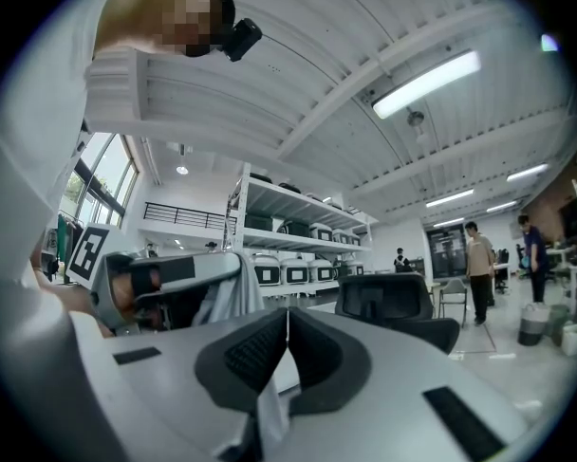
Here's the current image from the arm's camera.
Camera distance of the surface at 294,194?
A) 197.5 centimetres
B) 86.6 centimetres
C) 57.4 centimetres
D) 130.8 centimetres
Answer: D)
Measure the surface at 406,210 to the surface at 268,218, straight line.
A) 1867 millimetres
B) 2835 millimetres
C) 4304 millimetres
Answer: C)
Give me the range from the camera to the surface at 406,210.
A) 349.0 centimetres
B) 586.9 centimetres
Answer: A)
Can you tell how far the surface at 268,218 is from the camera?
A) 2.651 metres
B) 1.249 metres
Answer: B)
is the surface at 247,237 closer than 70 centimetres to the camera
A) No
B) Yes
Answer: A)
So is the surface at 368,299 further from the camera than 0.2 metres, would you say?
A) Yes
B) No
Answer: A)
